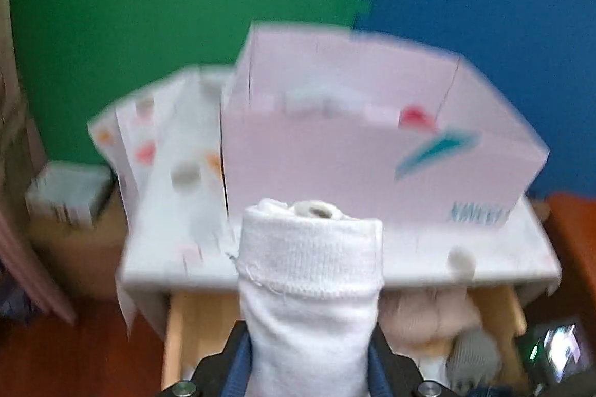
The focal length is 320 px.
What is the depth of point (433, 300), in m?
0.356
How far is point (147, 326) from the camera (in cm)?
65.9
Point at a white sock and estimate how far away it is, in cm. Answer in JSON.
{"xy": [309, 263], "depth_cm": 9.7}
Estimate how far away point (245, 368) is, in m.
0.102
